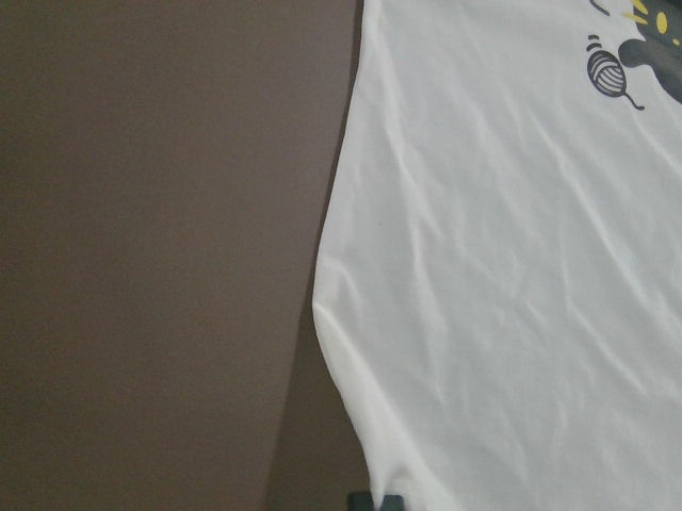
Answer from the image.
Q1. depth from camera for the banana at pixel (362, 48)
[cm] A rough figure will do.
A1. no banana in view

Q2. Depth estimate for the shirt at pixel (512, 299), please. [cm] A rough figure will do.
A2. 24 cm

